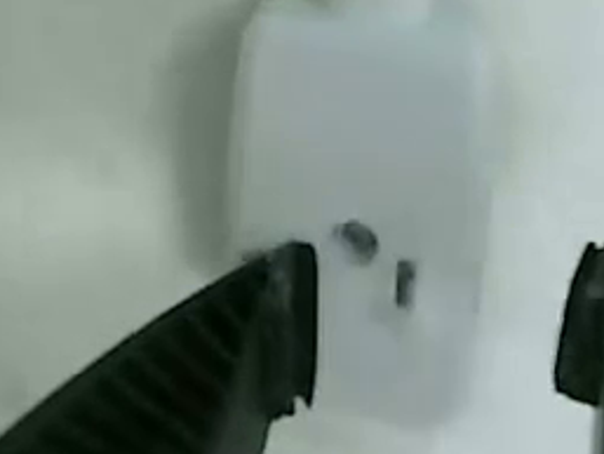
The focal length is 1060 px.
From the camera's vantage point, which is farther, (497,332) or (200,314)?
(497,332)

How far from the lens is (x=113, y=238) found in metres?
0.149

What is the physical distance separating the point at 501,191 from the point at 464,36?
0.027m

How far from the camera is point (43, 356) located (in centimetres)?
15.9

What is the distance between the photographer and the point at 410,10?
0.118 meters

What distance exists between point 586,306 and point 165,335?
1.78 inches

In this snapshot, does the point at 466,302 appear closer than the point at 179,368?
No

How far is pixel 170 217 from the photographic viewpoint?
14.7cm

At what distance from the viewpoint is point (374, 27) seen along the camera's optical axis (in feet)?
0.386

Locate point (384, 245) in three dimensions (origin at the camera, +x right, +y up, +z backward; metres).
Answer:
(0.010, -0.002, -0.128)

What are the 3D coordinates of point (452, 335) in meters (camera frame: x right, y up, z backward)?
(0.019, -0.013, -0.133)

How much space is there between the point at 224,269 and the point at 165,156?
0.72 inches

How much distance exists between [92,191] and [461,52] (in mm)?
57

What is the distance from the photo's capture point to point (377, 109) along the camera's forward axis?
12.1 cm

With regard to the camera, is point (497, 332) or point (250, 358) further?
point (497, 332)

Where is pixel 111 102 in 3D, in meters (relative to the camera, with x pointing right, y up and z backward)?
(-0.025, 0.016, -0.141)

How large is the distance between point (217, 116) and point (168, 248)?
0.068 ft

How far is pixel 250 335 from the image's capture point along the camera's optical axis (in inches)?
4.57

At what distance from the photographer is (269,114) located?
123mm

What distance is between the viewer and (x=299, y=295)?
0.414 ft

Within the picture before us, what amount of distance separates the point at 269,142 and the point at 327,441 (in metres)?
0.054
